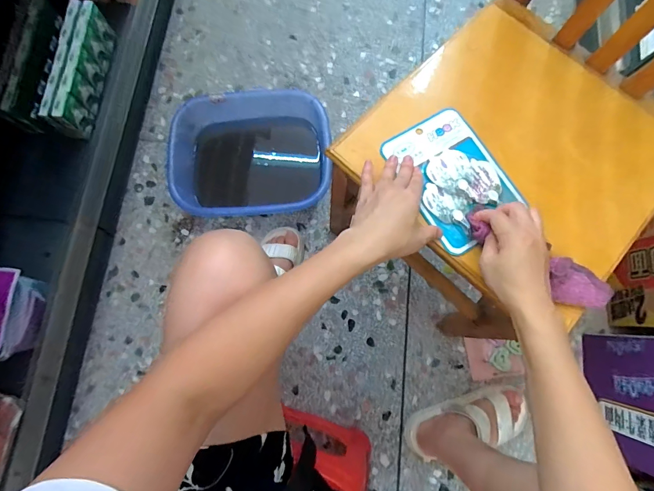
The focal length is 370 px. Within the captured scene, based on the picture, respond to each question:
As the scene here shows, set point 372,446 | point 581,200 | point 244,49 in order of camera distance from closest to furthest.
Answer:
point 581,200, point 372,446, point 244,49

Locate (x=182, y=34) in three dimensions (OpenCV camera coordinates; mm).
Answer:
(-409, -596, 1013)

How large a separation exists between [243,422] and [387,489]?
0.52 metres

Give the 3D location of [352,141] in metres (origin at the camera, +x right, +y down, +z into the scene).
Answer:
(0.035, -0.142, 0.495)

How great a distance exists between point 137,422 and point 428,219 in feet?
1.21

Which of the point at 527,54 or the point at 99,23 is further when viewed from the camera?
the point at 99,23

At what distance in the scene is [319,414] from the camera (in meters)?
0.79

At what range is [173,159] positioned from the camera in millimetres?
783

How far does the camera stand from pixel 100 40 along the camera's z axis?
79.2cm

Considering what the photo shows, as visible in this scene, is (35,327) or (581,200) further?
(35,327)

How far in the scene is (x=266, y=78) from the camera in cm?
97.5

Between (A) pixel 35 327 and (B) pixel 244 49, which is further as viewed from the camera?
(B) pixel 244 49

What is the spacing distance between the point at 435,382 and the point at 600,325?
1.251 ft

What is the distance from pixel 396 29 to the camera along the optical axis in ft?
3.25

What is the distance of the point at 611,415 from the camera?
0.71 m

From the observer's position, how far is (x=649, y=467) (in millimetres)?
637

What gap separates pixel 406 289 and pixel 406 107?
1.507 ft

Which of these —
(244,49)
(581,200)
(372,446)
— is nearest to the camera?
(581,200)

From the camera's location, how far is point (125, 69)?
82.6 centimetres

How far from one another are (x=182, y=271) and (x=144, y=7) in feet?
2.72

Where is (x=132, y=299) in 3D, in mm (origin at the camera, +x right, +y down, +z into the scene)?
(-458, 127, 861)

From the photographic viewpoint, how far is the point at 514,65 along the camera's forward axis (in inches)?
19.91

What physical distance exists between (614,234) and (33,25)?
111.0 centimetres
